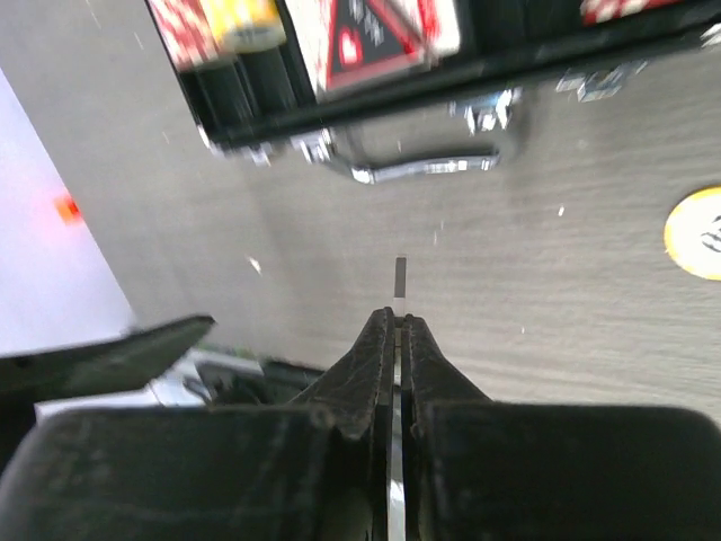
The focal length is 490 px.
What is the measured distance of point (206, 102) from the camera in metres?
0.316

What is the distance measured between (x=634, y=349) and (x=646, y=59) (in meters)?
0.144

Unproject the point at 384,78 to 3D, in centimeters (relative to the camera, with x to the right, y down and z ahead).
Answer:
(1.1, -8.4, 21.4)

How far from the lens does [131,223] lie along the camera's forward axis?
540mm

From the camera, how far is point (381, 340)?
0.118m

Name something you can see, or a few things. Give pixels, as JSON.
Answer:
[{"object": "thin pale chip", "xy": [399, 276]}]

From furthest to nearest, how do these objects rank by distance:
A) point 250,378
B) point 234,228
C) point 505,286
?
point 250,378
point 234,228
point 505,286

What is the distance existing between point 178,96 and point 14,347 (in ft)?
1.465

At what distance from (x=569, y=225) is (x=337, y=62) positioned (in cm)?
13.4

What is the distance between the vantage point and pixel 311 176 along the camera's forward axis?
0.326 meters

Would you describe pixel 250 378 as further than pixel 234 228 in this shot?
Yes

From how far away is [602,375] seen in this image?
25.0cm

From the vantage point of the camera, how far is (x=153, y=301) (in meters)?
0.604

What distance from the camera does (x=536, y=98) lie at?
8.18 inches

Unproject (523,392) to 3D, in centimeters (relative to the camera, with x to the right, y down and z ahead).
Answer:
(10.0, 7.5, 29.1)

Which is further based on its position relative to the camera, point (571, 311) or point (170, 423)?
point (571, 311)

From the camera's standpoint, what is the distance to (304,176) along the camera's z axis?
0.329m

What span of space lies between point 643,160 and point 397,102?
0.352 feet
